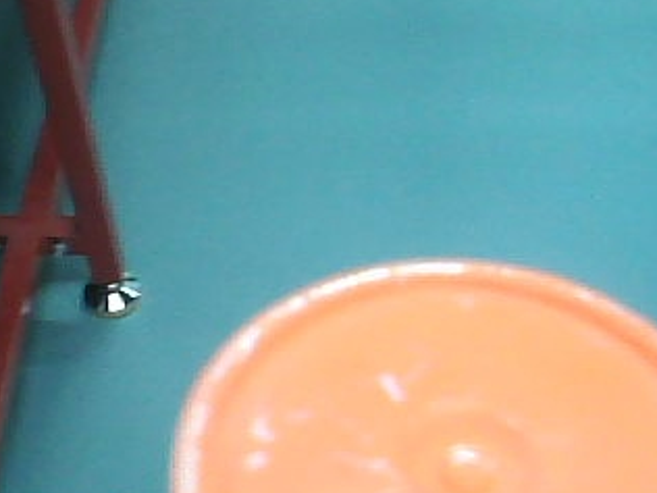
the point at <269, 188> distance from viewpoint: 1.59m
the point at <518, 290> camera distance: 0.11m
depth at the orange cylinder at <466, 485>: 0.10m
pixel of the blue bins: No blue bins visible
